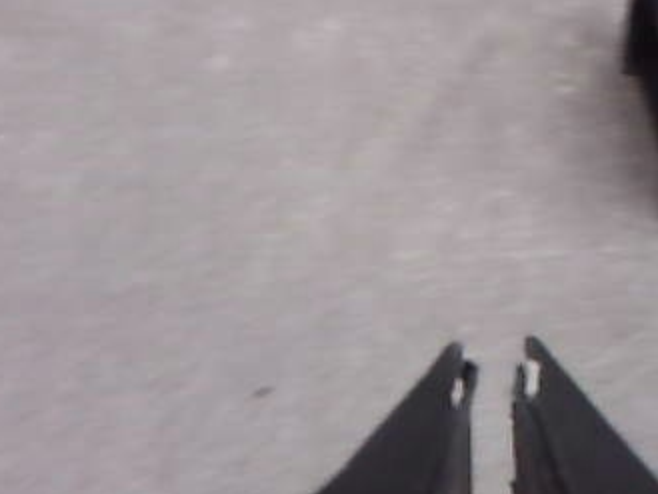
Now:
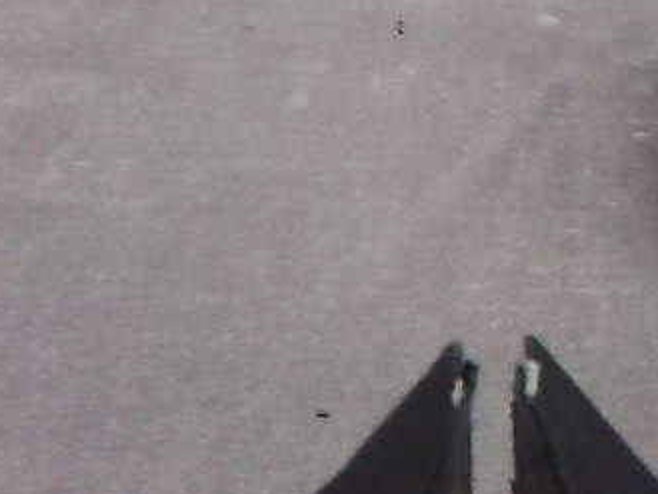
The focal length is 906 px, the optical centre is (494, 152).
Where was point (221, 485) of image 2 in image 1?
[167, 467]
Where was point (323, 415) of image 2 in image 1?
[262, 392]
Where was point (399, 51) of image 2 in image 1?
[321, 3]
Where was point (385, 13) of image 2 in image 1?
out of view
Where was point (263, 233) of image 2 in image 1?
[193, 206]
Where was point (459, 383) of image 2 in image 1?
on the gripper
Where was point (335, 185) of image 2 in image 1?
[263, 152]
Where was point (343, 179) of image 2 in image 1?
[271, 146]
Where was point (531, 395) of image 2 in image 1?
on the gripper
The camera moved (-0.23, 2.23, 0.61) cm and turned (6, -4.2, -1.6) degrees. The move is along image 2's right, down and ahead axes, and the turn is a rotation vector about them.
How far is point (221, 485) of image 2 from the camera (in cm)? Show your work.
Same point in image 1: (167, 467)
Lens distortion: small
Without the rotation = (167, 467) rotated by (-6, 4.2, 1.6) degrees = (218, 560)
Shift in y = 560 - 485 = 75 px
Pixels from centre = 560 - 152 = 408 px
Depth = (focal length · move down - pixels from centre · move ahead) / shift = (906 · 2.23 - 408 · 0.61) / 75 = (2020.38 - 248.88) / 75 = 1771.5 / 75 = 23.6 cm
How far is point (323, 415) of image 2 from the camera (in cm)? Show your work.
Same point in image 1: (262, 392)
Lens distortion: small
Without the rotation = (262, 392) rotated by (-6, 4.2, 1.6) degrees = (317, 486)
Shift in y = 486 - 415 = 71 px
Pixels from centre = 486 - 152 = 334 px
Depth = (focal length · move down - pixels from centre · move ahead) / shift = (906 · 2.23 - 334 · 0.61) / 71 = (2020.38 - 203.74) / 71 = 1816.64 / 71 = 25.6 cm
